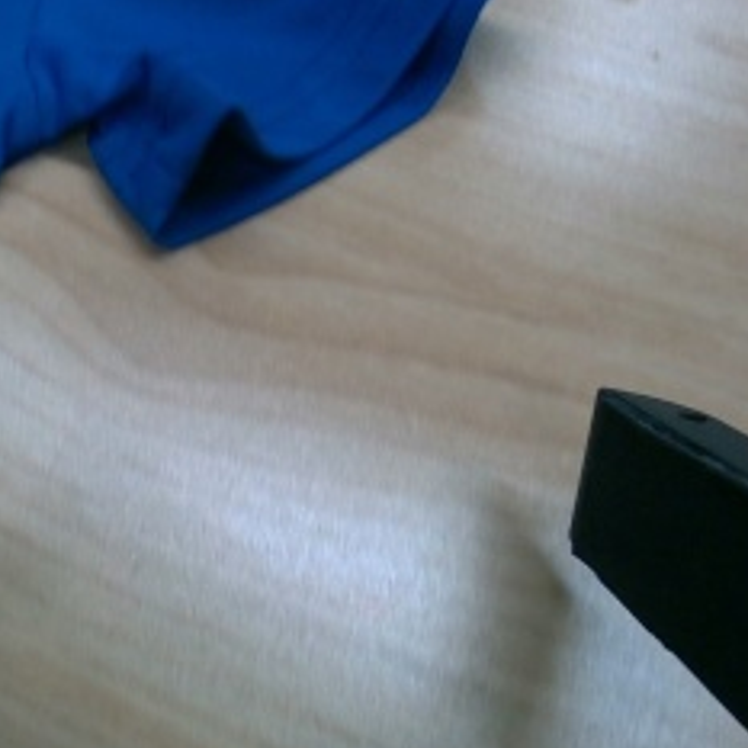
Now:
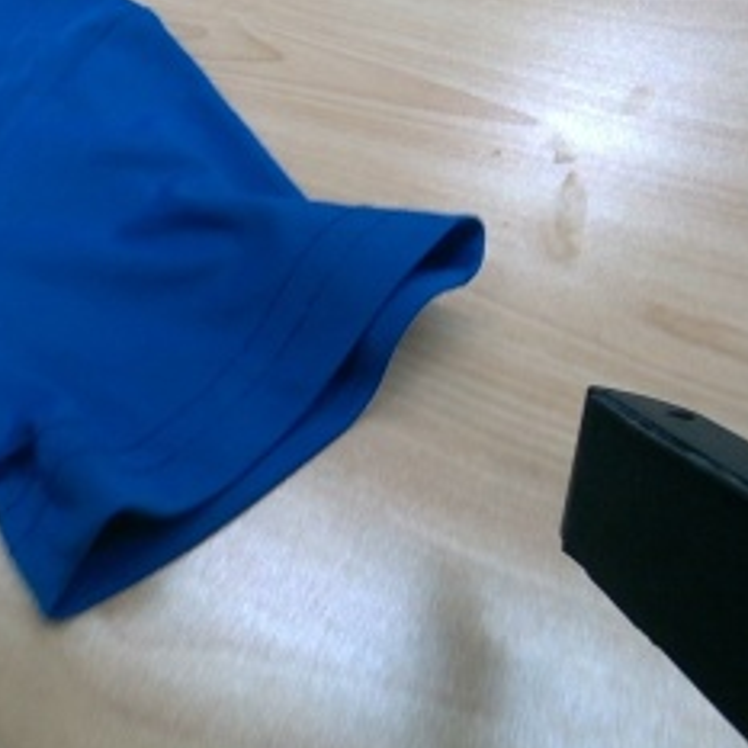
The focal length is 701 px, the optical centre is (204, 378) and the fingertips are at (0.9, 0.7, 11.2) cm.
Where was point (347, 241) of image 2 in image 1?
out of view
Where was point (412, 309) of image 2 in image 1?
[476, 9]
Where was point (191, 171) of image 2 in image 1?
out of view
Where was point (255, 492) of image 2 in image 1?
[341, 160]
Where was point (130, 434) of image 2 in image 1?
[238, 85]
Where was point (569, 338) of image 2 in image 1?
[631, 55]
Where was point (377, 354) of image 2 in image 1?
[448, 52]
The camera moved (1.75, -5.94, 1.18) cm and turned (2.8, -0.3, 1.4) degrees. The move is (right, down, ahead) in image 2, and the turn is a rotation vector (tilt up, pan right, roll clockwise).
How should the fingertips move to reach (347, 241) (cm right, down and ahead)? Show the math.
In image 1: out of view, so can't triangulate
Estimated depth ≈ 13.7 cm
Right of the camera = (x - centre x) · depth / focal length = (347 - 204) · 13.7 / 701 = 2.8 cm
Down from the camera = (y - centre y) · depth / focal length = (241 - 378) · 13.7 / 701 = -2.7 cm
From the fingertips = (right, down, depth) - fingertips = (2.8, -2.7, 13.7) - (0.9, 0.7, 11.2) = (1.9, -3.4, 2.5) cm
Between the fingers? no
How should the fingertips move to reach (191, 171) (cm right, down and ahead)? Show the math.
In image 1: out of view, so can't triangulate
Estimated depth ≈ 16.8 cm
Right of the camera = (x - centre x) · depth / focal length = (191 - 204) · 16.8 / 701 = -0.3 cm
Down from the camera = (y - centre y) · depth / focal length = (171 - 378) · 16.8 / 701 = -5.0 cm
From the fingertips = (right, down, depth) - fingertips = (-0.3, -5.0, 16.8) - (0.9, 0.7, 11.2) = (-1.2, -5.7, 5.6) cm
Between the fingers? no
